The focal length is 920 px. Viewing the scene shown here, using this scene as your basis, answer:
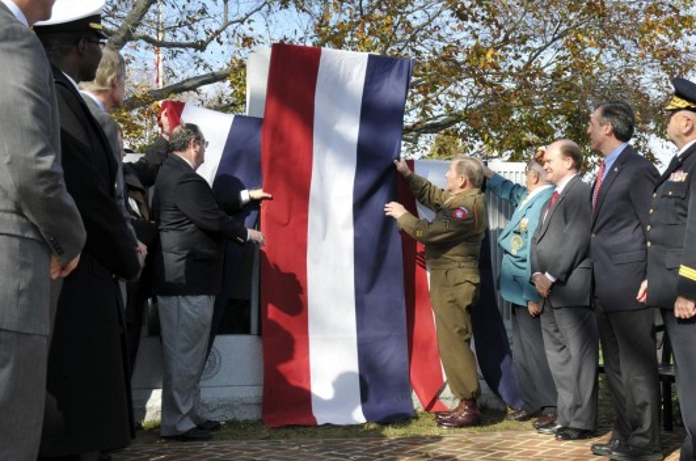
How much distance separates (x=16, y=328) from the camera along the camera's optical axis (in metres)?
2.34

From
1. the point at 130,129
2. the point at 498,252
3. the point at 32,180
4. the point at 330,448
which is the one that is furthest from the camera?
the point at 130,129

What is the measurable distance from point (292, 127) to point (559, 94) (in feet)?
23.6

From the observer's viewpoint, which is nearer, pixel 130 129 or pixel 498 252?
pixel 498 252

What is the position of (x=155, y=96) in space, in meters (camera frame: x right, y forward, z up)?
(-2.69, 12.85, 1.88)

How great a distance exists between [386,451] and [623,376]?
155 cm

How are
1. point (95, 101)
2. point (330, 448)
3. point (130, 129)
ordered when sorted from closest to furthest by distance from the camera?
point (95, 101), point (330, 448), point (130, 129)

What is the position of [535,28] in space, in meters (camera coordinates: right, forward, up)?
(2.78, 13.53, 3.01)

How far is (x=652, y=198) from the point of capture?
17.1 feet

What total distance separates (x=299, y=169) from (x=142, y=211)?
4.01 feet

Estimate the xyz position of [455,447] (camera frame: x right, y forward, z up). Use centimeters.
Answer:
(69, 591, -140)

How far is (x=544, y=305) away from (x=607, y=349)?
0.77 meters

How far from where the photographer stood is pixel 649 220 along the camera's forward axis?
507cm

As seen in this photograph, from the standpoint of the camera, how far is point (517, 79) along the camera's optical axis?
1296 centimetres

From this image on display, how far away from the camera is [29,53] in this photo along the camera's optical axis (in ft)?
7.73

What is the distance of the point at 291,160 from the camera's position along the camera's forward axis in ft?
22.0

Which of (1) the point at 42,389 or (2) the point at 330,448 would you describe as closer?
(1) the point at 42,389

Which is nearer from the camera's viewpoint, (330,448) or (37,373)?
(37,373)

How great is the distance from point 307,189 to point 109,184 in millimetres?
3696

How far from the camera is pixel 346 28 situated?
12.6 meters

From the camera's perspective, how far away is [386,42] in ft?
41.3

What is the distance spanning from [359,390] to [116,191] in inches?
153

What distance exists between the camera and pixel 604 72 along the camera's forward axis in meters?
13.4
